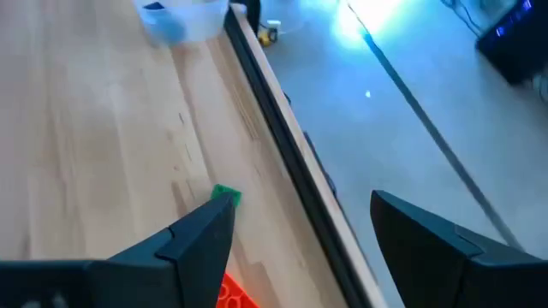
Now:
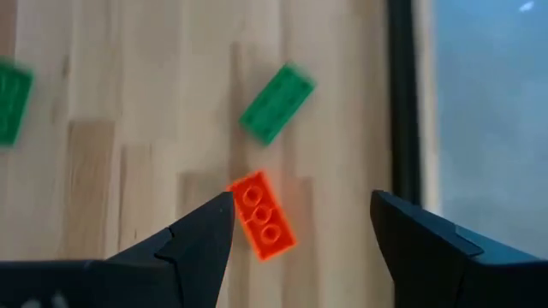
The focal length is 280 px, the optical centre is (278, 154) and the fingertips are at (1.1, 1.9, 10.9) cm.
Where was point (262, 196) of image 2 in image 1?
[229, 289]
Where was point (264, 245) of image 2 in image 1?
out of view
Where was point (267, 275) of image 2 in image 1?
out of view
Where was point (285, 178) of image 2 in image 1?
[241, 266]
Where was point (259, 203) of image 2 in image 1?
[229, 294]
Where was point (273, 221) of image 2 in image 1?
[244, 305]
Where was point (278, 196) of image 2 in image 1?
[241, 284]
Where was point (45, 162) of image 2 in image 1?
out of view
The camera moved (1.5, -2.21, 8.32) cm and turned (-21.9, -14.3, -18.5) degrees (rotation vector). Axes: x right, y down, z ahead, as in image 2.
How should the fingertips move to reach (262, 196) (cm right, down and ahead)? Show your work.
In image 1: (229, 289)
Lens distortion: small
Without the rotation = (229, 289) rotated by (21.9, 14.3, 18.5) degrees = (281, 164)
Parallax in y = 164 - 196 = -32 px
Pixels from centre = 164 - 154 = 10 px
Depth = (focal length * move down - pixels from centre * move ahead) / parallax = (280 * (-2.21) - 10 * 8.32) / (-32) = (-618.8 - 83.2) / (-32) = -702 / (-32) = 21.9 cm
Right of the camera = (x - centre x) * depth / focal length = (262 - 278) * 21.9 / 280 = -1.3 cm
Down from the camera = (y - centre y) * depth / focal length = (196 - 154) * 21.9 / 280 = 3.3 cm
Offset = (right, down, depth) - fingertips = (-1.3, 3.3, 21.9) - (1.1, 1.9, 10.9) = (-2.4, 1.4, 11.0) cm
Between the fingers? no
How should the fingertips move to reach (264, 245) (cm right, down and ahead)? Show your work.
In image 1: out of view, so can't triangulate
Estimated depth: about 21.0 cm
Right of the camera = (x - centre x) * depth / focal length = (264 - 278) * 21.0 / 280 = -1.1 cm
Down from the camera = (y - centre y) * depth / focal length = (245 - 154) * 21.0 / 280 = 6.8 cm
Offset = (right, down, depth) - fingertips = (-1.1, 6.8, 21.0) - (1.1, 1.9, 10.9) = (-2.2, 4.9, 10.1) cm
Between the fingers? no
